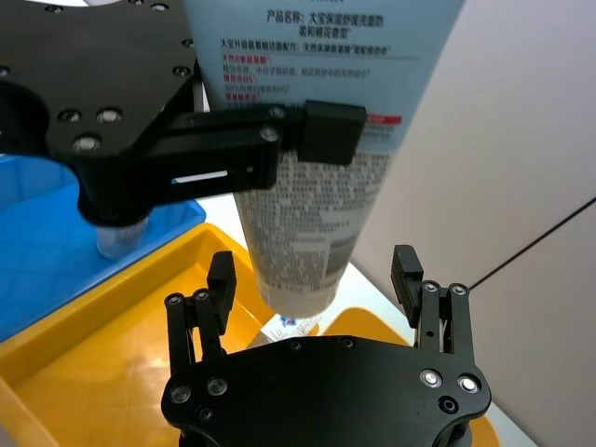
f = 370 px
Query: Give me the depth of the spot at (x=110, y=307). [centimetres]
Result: 34.9 cm.
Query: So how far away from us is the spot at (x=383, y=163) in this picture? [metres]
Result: 0.111 m.
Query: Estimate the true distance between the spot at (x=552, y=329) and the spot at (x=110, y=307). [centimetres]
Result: 48.1 cm.
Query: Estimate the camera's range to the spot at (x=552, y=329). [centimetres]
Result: 41.8 cm.
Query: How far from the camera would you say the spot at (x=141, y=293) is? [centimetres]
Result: 38.4 cm.
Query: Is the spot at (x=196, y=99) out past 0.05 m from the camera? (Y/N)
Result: Y.
